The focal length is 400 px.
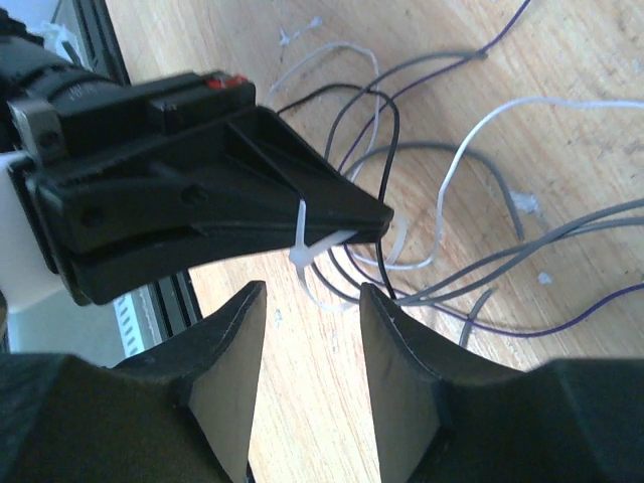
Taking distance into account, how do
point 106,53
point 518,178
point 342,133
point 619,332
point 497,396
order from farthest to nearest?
point 106,53 → point 342,133 → point 518,178 → point 619,332 → point 497,396

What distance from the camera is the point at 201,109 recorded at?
0.156 m

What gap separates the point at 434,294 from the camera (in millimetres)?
205

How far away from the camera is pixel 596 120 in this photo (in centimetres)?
16.4

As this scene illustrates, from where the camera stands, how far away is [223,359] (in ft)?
0.276

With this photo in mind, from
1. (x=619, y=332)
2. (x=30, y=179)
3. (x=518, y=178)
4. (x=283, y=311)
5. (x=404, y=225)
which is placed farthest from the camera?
(x=283, y=311)

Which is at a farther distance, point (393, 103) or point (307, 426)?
point (307, 426)

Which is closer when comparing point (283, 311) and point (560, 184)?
point (560, 184)

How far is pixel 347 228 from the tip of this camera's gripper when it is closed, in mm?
31

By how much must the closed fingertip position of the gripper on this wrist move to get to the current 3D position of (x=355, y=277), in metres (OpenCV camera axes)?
(0.024, 0.002, 0.087)

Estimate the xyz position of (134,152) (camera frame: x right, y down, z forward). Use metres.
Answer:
(-0.066, -0.032, 0.136)

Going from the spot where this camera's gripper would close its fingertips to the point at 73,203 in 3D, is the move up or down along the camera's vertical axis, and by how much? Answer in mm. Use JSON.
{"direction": "up", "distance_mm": 30}

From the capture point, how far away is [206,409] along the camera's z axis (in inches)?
2.84

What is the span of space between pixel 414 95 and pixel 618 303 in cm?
14.0

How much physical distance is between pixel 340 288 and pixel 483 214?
0.094 m

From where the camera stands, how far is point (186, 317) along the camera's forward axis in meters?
0.345

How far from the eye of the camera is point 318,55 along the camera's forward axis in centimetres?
26.1

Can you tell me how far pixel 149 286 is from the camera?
37.7cm

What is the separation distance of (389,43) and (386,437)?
0.210 metres

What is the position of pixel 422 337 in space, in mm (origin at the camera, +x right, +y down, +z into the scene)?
(23, 22, 91)

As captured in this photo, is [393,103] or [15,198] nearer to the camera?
[15,198]

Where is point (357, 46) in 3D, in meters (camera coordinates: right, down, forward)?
(0.021, -0.121, 0.242)

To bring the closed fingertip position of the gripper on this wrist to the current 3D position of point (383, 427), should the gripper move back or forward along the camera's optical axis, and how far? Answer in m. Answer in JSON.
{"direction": "back", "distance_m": 0.048}

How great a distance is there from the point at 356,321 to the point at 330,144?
112 mm

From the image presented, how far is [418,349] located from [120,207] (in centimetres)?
10.3

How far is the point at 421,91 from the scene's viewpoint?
21.5 cm

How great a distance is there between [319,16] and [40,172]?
8.24 inches
